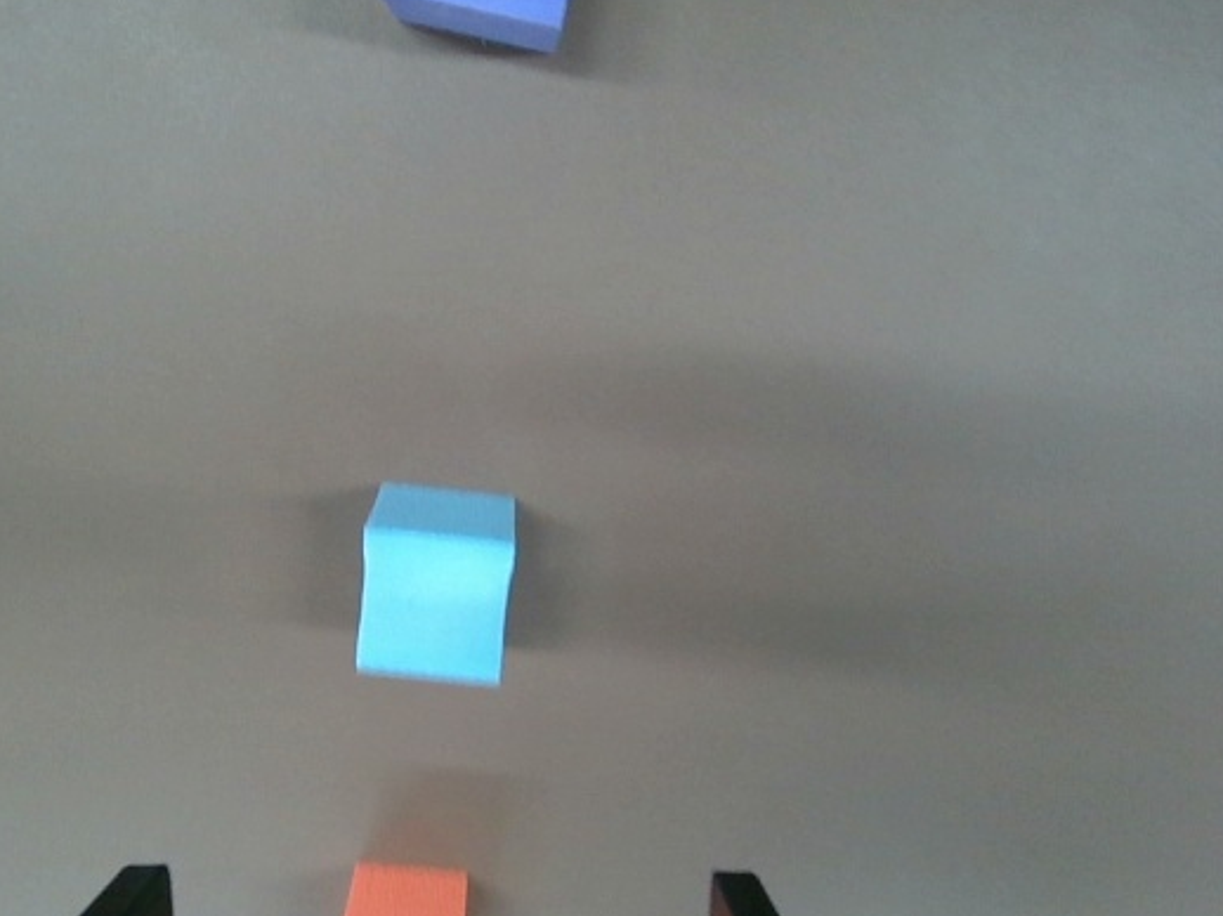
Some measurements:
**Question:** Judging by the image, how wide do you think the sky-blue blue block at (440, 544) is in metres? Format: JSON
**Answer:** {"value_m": 0.057}

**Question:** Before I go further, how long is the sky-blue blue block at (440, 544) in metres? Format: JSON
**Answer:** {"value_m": 0.082}

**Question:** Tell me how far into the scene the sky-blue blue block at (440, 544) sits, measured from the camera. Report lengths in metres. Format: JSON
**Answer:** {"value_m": 0.357}

